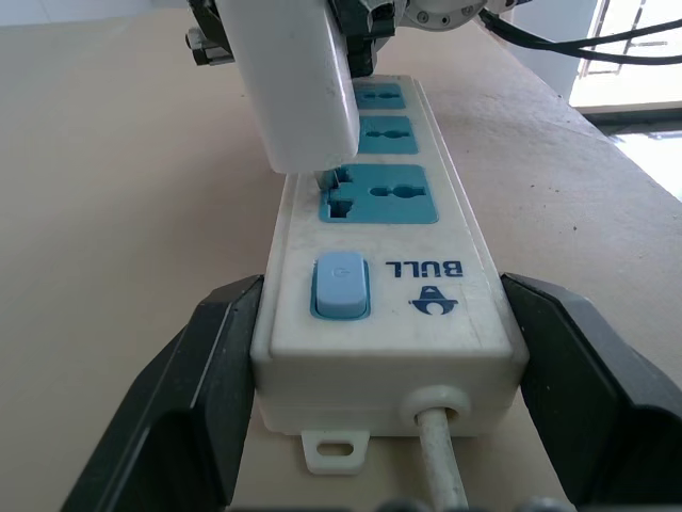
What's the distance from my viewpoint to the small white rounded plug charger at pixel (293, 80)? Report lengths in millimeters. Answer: Roughly 88 millimeters from the viewpoint.
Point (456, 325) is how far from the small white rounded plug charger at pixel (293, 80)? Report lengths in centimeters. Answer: They're about 6 centimeters apart.
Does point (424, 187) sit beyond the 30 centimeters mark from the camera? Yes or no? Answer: No.
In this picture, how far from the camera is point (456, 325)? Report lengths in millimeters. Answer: Maybe 88 millimeters.
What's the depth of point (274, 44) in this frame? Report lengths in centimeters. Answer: I'd say 8 centimeters.
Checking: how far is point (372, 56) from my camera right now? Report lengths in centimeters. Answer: Depth: 18 centimeters.
